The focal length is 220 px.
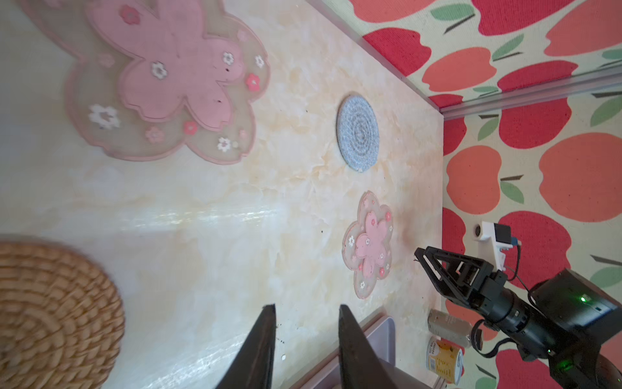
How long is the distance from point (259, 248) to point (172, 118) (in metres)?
0.125

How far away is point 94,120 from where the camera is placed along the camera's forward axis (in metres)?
0.130

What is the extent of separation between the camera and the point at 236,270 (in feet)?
0.642

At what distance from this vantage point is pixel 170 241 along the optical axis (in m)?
0.160

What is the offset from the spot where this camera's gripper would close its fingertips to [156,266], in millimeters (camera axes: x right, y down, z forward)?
(-106, 0, 60)

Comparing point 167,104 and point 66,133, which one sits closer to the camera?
point 66,133

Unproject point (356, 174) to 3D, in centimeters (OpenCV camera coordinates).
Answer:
(7.6, -2.3, 32.9)

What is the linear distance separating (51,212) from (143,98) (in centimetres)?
8.0

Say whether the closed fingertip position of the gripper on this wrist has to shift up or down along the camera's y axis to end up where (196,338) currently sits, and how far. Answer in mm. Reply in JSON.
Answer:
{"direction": "down", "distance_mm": 59}

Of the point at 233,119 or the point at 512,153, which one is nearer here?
the point at 233,119

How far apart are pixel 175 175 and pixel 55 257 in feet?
0.242

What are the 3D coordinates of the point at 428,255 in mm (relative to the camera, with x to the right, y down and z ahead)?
(203, 102, 362)

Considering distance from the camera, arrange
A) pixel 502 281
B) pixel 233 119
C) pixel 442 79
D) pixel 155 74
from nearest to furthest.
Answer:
pixel 155 74, pixel 233 119, pixel 502 281, pixel 442 79

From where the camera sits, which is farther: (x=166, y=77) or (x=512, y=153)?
(x=512, y=153)

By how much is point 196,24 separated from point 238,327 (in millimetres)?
239

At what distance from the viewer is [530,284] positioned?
0.555 metres

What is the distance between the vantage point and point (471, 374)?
639 millimetres

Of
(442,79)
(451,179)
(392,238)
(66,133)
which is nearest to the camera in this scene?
(66,133)

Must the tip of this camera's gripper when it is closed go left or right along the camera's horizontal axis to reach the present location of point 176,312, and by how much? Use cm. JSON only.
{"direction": "left", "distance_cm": 9.7}

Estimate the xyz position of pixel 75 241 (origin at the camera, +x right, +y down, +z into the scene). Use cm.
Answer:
(-13.5, 2.8, 12.7)

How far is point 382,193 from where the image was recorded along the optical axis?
1.265ft

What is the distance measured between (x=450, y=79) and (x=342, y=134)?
1.360ft

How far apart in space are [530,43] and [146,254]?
64.9 centimetres

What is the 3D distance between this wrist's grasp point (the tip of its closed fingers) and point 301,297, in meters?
0.168

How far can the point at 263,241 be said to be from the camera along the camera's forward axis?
0.707 ft

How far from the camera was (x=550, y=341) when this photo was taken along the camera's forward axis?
0.309m

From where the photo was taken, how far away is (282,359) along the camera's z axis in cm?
23.2
